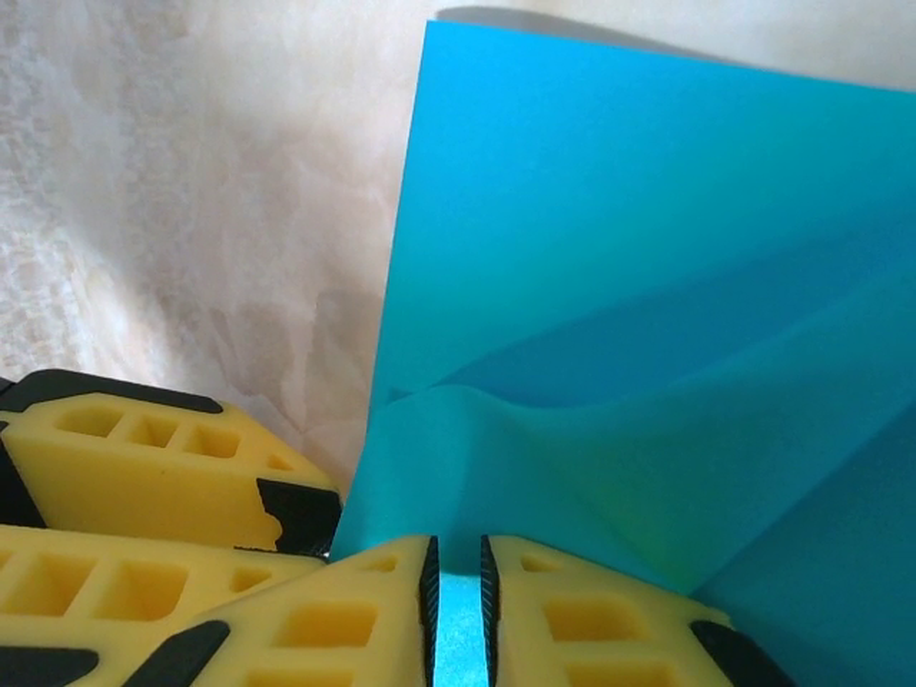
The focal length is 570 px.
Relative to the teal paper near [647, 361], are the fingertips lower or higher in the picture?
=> lower
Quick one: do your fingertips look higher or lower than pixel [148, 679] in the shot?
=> higher
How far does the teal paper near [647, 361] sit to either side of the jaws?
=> right by 0.9 inches
